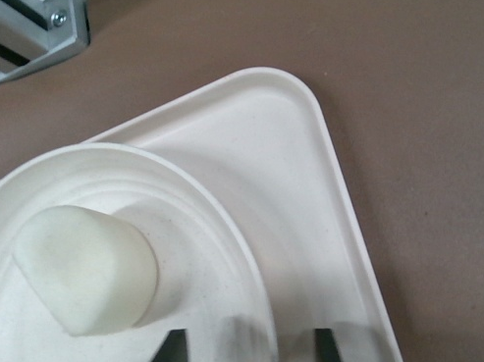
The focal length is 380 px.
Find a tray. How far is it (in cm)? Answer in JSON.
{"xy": [283, 168], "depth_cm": 17.5}
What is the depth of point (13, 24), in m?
0.21
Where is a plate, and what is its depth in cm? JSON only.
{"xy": [84, 361], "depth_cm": 19.3}
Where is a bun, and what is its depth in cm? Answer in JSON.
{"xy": [86, 271], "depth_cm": 15.2}
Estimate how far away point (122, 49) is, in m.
0.23
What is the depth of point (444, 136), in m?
0.16
